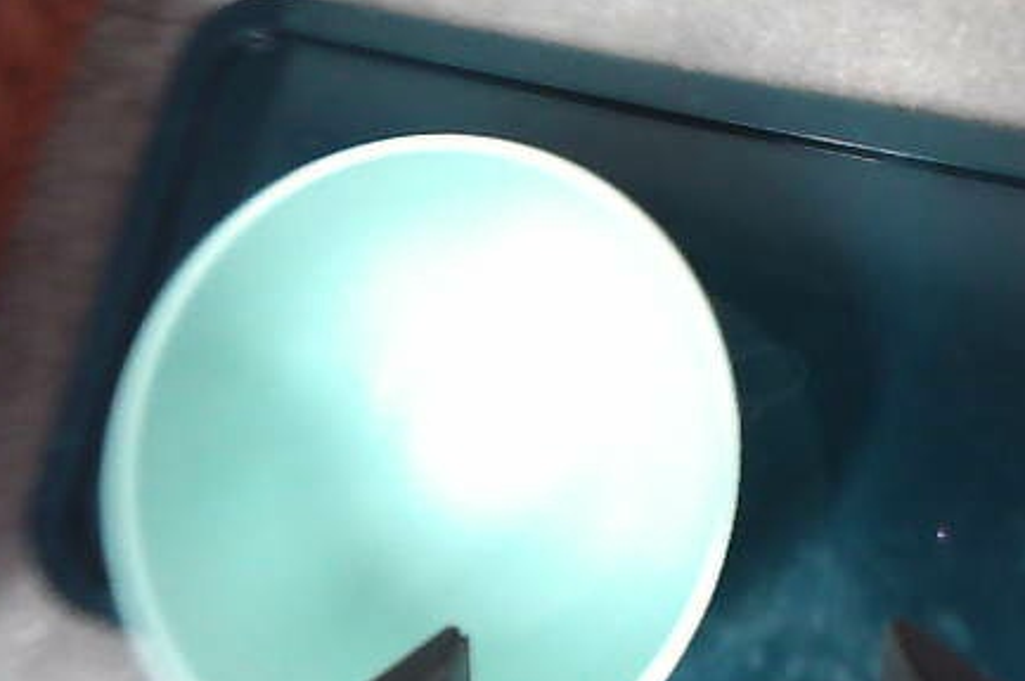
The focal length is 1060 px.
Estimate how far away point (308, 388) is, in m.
0.23
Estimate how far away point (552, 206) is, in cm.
20.6
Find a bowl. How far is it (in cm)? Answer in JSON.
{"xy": [420, 455], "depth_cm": 24.7}
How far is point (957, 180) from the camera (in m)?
0.23
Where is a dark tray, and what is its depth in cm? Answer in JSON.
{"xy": [1009, 433], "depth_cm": 22.0}
